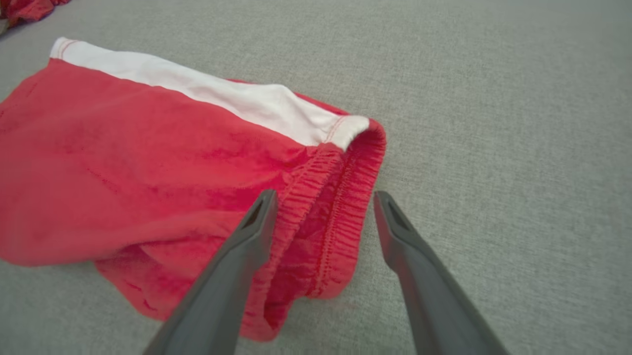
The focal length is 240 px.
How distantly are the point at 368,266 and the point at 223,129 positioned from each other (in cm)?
11.6

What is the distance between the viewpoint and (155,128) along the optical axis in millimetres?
156

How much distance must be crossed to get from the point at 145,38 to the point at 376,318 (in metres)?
0.327

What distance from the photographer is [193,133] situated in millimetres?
152

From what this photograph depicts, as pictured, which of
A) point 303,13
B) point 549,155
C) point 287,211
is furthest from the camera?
point 303,13

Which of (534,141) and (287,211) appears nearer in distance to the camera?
(287,211)

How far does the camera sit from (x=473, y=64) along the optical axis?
7.58 inches

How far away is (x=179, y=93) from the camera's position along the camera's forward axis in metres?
0.165

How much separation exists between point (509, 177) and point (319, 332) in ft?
0.462

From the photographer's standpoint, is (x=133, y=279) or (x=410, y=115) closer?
(x=133, y=279)

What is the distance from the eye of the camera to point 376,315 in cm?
12.0

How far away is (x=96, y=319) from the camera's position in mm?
134

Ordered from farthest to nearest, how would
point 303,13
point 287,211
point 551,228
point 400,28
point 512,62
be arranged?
point 303,13 → point 400,28 → point 512,62 → point 551,228 → point 287,211

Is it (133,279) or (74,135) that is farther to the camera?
(74,135)

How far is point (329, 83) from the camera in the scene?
191 mm

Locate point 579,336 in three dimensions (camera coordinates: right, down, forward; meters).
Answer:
(0.126, 0.077, 0.107)

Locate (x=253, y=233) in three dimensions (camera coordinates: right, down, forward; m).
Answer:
(-0.021, 0.019, 0.081)

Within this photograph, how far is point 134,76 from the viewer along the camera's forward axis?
18.8cm

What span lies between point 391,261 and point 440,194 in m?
0.078

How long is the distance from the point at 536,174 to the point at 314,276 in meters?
0.147

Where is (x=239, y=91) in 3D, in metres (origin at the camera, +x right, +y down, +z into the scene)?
(-0.048, -0.054, 0.154)

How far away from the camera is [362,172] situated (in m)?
0.134

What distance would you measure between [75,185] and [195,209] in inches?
3.56
